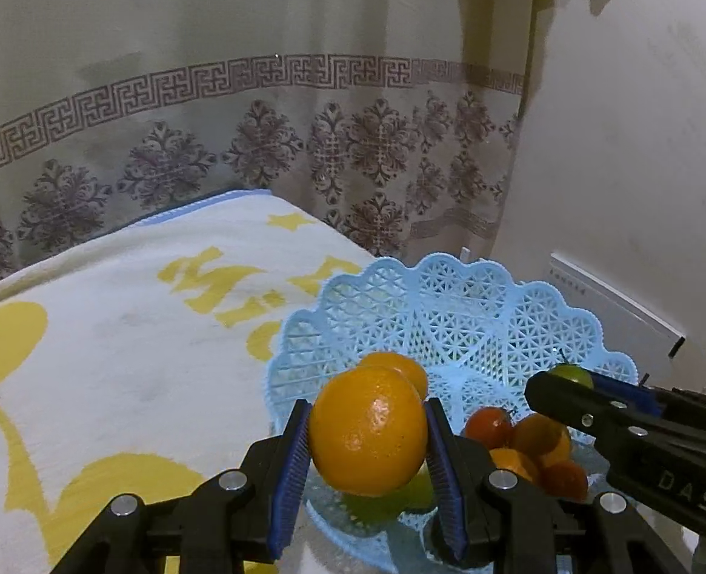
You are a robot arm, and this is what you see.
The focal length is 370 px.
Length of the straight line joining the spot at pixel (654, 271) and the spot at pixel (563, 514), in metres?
I'd say 0.888m.

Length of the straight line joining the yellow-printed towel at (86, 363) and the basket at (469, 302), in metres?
I'd say 0.300m.

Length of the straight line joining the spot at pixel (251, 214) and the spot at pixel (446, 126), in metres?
I'd say 0.580m.

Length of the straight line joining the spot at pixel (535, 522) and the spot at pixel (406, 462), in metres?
I'd say 0.045m.

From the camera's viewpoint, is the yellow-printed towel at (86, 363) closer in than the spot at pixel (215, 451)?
nope

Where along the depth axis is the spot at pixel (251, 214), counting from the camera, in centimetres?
41.2cm from the camera.

